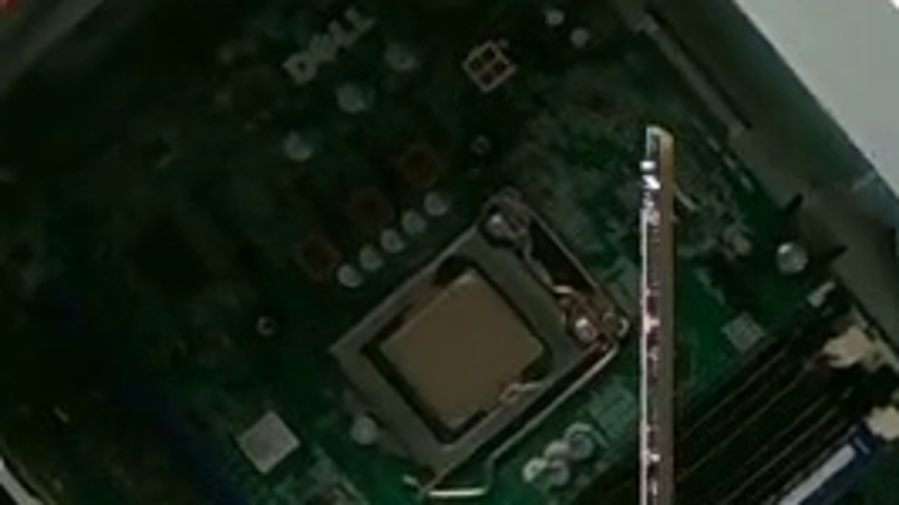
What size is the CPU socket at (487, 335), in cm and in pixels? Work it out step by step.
True size: about 6.5 cm
Edges: (385, 427), (571, 260)
Size in the image = sqrt((571 - 385)^2 + (427 - 260)^2) = 250 px
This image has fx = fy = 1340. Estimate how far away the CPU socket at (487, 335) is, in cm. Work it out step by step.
Distance from the camera = focal length * true size / size in the image = 1340 * 6.5 / 250 = 34.8 cm
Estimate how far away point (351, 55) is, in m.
0.354
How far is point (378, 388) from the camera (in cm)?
35.0
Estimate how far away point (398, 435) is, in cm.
35.0
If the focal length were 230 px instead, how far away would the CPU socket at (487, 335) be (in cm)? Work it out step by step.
Distance from the camera = focal length * true size / size in the image = 230 * 6.5 / 250 = 6.0 cm
